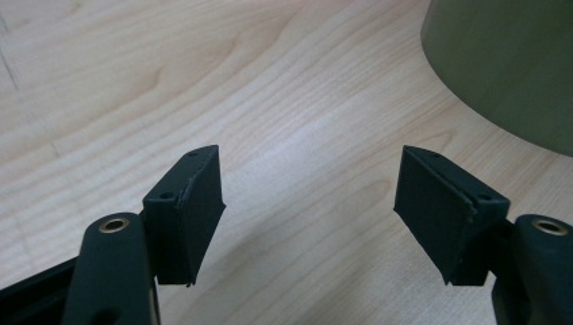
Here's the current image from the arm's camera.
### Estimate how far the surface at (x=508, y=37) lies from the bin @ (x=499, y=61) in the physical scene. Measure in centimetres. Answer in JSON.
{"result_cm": 1.2}

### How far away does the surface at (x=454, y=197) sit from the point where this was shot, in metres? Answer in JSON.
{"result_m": 0.073}

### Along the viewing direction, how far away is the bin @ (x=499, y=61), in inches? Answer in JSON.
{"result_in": 5.4}

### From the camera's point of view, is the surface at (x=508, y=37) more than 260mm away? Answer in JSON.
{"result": false}

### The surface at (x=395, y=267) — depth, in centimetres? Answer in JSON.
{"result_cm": 11.4}

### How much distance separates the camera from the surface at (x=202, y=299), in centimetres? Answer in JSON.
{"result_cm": 10.6}

